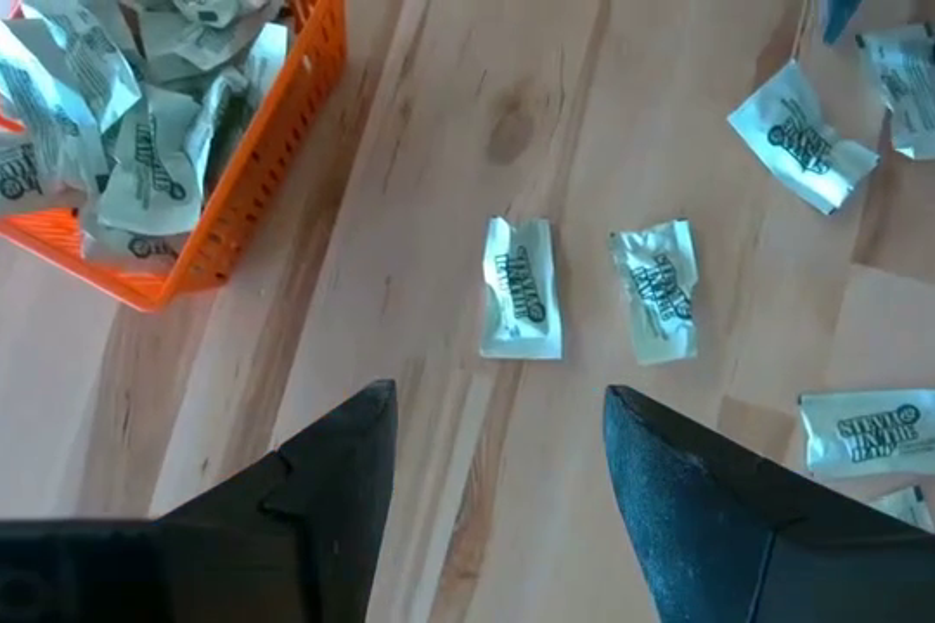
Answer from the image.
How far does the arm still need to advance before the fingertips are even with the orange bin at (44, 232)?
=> 11 centimeters
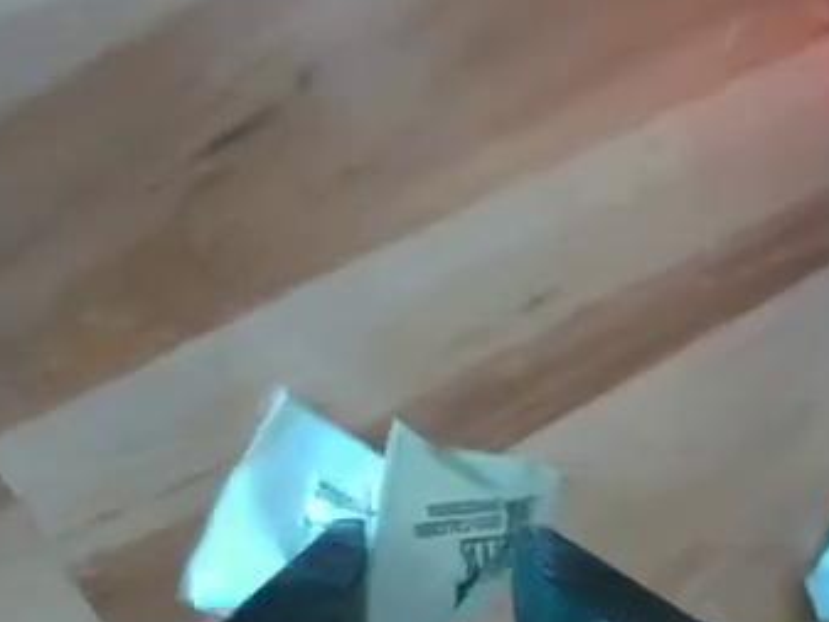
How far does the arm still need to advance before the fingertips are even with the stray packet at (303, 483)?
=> 2 centimeters
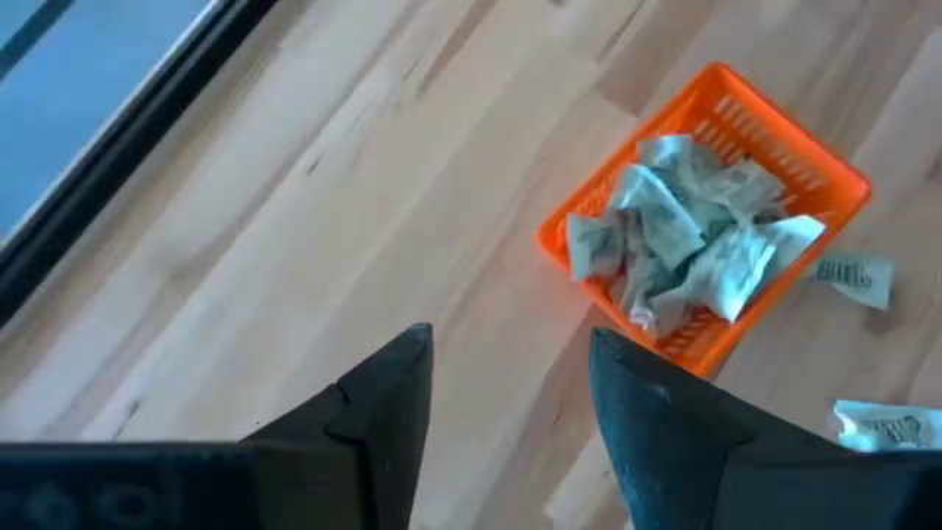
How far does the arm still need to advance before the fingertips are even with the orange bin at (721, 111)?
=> 21 centimeters
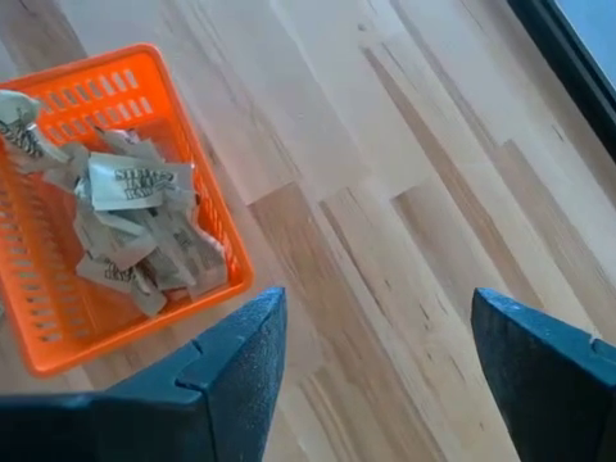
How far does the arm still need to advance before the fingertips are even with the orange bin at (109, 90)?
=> 17 centimeters
